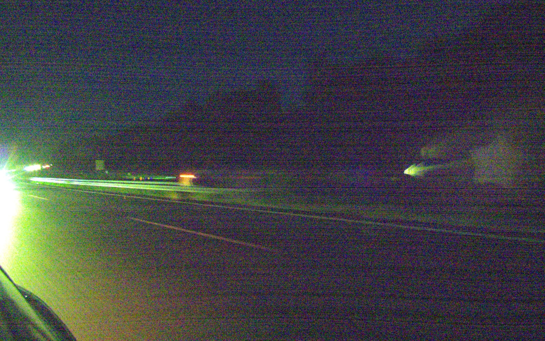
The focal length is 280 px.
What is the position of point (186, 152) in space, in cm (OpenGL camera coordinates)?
(-1834, 369, -6334)

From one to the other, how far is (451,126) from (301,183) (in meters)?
28.5

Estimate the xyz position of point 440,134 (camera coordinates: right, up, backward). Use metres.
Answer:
(17.86, 3.53, -29.44)

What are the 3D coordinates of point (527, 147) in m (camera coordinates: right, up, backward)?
(23.62, 1.95, -25.79)

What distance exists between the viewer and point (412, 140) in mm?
30711

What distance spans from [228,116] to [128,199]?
32.8 m

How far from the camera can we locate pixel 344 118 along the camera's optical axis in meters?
37.5

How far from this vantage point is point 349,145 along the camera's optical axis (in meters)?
34.7

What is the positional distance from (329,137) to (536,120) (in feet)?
62.7

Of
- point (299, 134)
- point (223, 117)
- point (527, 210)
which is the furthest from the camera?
point (223, 117)

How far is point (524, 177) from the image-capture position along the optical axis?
2300cm

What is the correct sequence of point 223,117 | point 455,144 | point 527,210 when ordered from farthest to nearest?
1. point 223,117
2. point 455,144
3. point 527,210

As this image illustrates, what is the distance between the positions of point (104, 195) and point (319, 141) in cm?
2647

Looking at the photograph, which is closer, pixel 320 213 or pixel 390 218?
pixel 390 218

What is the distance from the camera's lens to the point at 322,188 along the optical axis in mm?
11392

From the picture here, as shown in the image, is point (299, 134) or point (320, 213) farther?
point (299, 134)

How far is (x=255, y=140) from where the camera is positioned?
159 ft

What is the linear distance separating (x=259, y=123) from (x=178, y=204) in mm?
32693

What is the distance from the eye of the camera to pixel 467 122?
100ft

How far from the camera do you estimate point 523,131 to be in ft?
84.3

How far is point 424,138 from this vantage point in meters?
29.3

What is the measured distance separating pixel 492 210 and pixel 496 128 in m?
24.4

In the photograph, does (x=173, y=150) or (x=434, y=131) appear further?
(x=173, y=150)
